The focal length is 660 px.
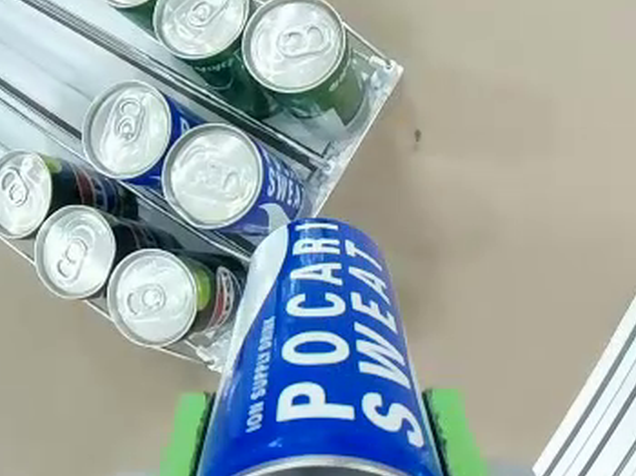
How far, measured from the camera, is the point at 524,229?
427mm

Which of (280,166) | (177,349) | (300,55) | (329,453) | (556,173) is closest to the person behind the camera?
(329,453)

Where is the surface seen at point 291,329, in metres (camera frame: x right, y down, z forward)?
(-0.006, 0.019, 0.137)

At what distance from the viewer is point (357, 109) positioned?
0.40 metres

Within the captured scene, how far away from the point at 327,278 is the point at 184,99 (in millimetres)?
334

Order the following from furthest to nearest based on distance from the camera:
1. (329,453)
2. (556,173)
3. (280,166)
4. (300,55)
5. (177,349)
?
(177,349)
(556,173)
(280,166)
(300,55)
(329,453)

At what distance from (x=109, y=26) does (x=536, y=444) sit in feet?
1.45

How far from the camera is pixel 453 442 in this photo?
0.407 ft

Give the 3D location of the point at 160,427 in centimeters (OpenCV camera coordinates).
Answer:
(-11.7, 14.2, 46.5)

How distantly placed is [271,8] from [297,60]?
0.03m

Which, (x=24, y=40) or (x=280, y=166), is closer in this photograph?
(x=280, y=166)

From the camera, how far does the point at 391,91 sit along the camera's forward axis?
0.44 m

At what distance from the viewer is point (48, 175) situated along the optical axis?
349 millimetres

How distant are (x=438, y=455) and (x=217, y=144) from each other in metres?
0.22

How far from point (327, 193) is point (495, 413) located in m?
0.19

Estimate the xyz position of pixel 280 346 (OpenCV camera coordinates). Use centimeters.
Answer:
(-0.8, 2.2, 13.2)

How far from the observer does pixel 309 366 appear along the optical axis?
123mm

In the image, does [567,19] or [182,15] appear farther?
[567,19]

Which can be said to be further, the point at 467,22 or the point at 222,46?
the point at 467,22

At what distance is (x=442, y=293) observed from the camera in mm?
434

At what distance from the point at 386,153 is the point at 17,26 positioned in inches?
12.89

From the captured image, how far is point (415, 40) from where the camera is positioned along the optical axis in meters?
0.44

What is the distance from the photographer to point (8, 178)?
35.6 cm
